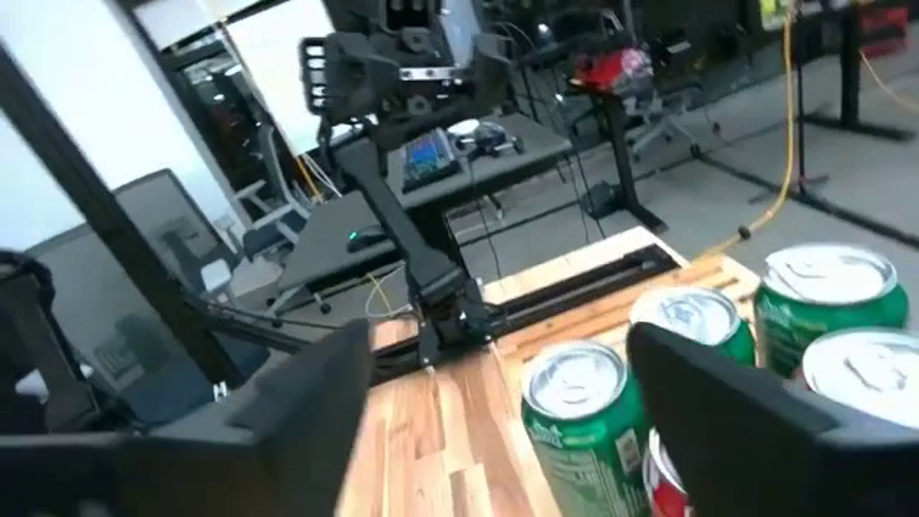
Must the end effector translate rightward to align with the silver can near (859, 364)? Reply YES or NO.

YES.

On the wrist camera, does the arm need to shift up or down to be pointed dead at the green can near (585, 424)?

Down, in the camera frame.

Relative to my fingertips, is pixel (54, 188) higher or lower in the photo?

In the photo, pixel (54, 188) appears higher than the fingertips.

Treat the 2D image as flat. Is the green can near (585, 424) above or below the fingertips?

The green can near (585, 424) appears below the fingertips in the 2D image.

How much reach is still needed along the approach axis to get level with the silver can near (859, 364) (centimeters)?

Approx. 6.8 centimeters.

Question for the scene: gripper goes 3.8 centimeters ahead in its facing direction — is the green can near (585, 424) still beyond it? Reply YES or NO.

YES.

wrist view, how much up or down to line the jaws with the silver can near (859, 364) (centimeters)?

About 5.3 centimeters down.

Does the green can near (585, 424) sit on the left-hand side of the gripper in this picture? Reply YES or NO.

NO.

